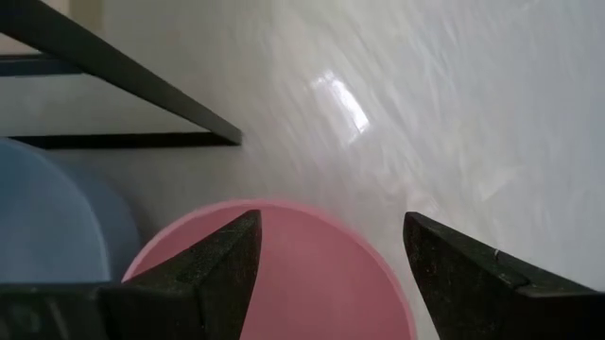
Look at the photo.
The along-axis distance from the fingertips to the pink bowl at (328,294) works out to 68 millimeters.
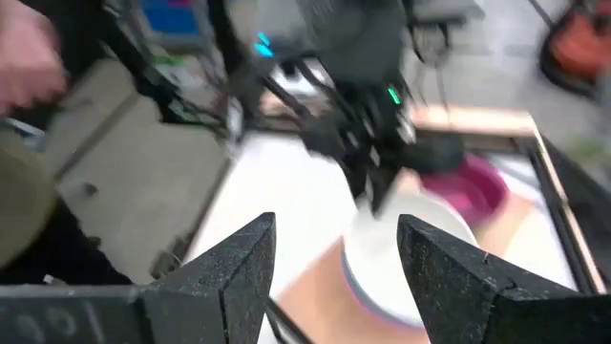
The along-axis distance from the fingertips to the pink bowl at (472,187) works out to 348 millimeters.
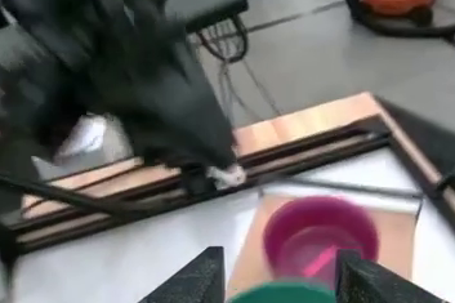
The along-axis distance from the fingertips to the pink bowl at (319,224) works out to 347 millimeters.
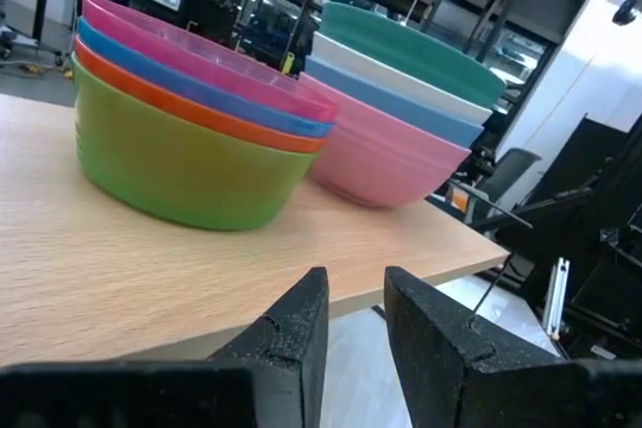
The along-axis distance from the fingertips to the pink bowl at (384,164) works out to 166 millimeters.
